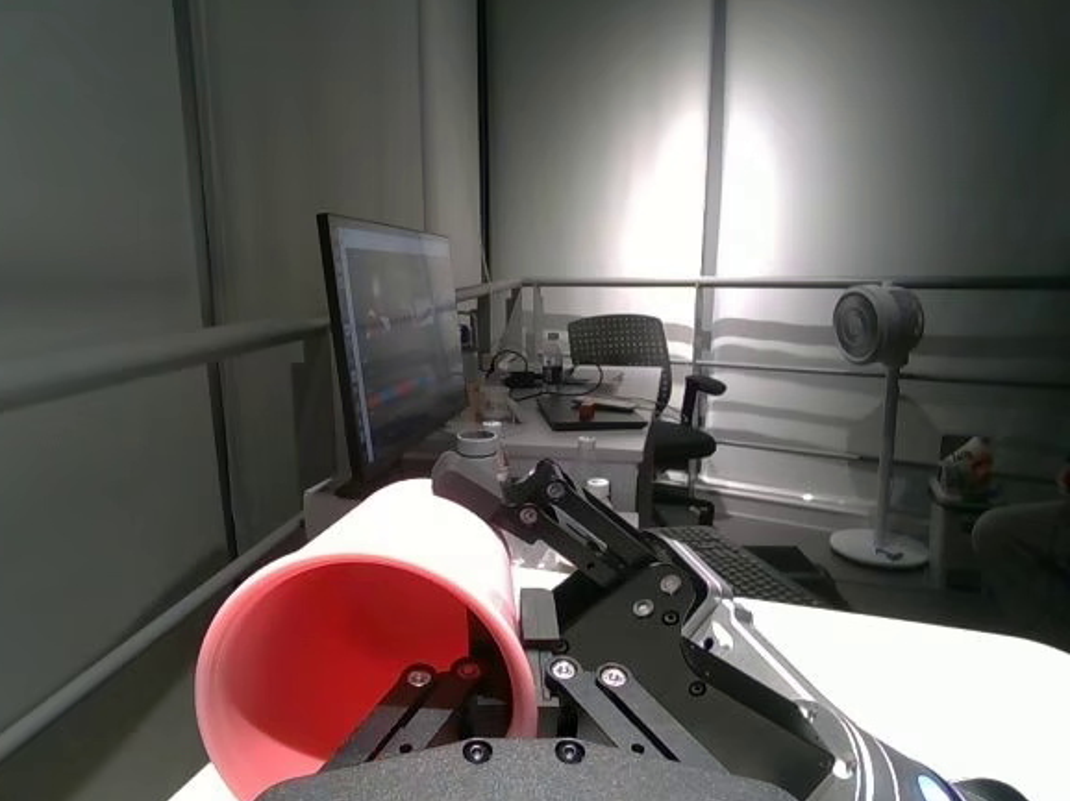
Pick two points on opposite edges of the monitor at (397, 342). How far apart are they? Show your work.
True size ≈ 36.6 cm
Endpoints: (382, 224), (410, 444)
Size in the image = √((410 − 382)² + (444 − 224)²) = 222 px
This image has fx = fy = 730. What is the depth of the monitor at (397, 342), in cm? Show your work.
Distance from the camera = focal length × true size / size in the image = 730 × 36.6 / 222 = 120.4 cm
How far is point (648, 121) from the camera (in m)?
2.919
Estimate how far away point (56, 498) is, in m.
0.953
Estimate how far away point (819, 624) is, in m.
0.653
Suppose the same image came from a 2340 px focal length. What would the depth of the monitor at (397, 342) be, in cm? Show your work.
Distance from the camera = focal length × true size / size in the image = 2340 × 36.6 / 222 = 385.8 cm
